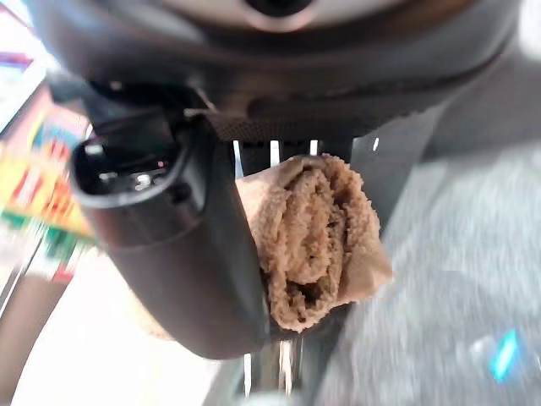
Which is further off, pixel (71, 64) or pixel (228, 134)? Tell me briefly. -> I think pixel (228, 134).
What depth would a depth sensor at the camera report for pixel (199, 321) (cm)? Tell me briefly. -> Approximately 8.3 cm.
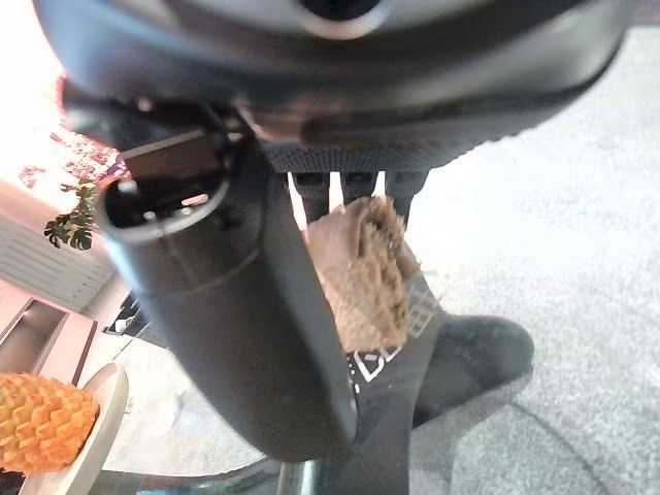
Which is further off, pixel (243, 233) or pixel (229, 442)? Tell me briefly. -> I think pixel (229, 442).
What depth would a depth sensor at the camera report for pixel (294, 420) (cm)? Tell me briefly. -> Approximately 8.7 cm.
